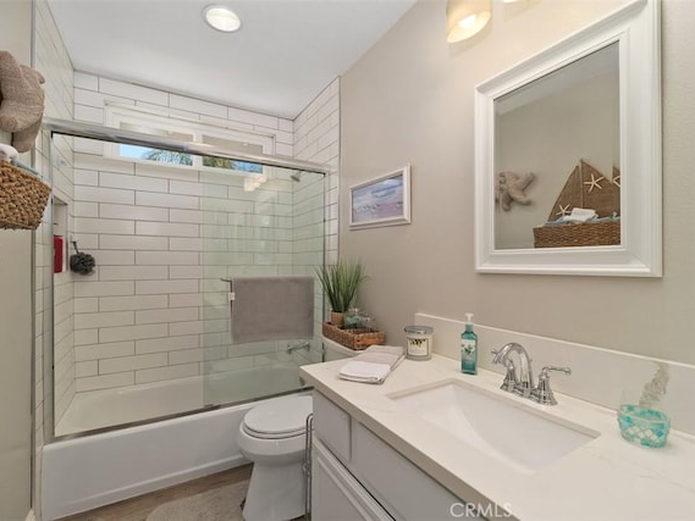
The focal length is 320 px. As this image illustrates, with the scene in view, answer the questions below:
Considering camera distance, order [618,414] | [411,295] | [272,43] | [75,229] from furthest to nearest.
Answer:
[75,229]
[272,43]
[411,295]
[618,414]

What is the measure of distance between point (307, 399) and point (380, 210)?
112cm

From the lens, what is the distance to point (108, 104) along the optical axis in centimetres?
231

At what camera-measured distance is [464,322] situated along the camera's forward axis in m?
1.24

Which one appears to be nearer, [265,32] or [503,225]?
[503,225]

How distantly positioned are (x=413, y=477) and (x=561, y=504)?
0.28m

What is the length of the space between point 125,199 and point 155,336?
1.02 meters

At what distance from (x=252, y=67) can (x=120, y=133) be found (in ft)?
2.97

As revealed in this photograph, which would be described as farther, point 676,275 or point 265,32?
point 265,32

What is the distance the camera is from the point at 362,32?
1.75 m

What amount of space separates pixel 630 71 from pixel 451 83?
635mm

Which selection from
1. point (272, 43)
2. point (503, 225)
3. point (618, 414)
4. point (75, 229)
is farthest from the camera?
point (75, 229)

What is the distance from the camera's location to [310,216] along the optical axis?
2.36 meters

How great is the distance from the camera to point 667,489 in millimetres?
534

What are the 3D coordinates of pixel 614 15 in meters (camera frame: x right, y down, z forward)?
(0.70, -0.64, 0.82)

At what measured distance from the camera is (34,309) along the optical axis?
1440mm

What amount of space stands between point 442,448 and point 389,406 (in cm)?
22

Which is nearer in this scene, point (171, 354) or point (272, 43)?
point (272, 43)

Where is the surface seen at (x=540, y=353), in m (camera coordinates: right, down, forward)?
(0.60, 0.29, 0.98)

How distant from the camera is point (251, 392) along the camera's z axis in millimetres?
2067

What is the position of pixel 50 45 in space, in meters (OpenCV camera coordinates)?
(-1.53, -1.11, 1.71)

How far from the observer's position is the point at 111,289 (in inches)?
91.2

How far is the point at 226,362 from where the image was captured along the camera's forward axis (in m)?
2.10
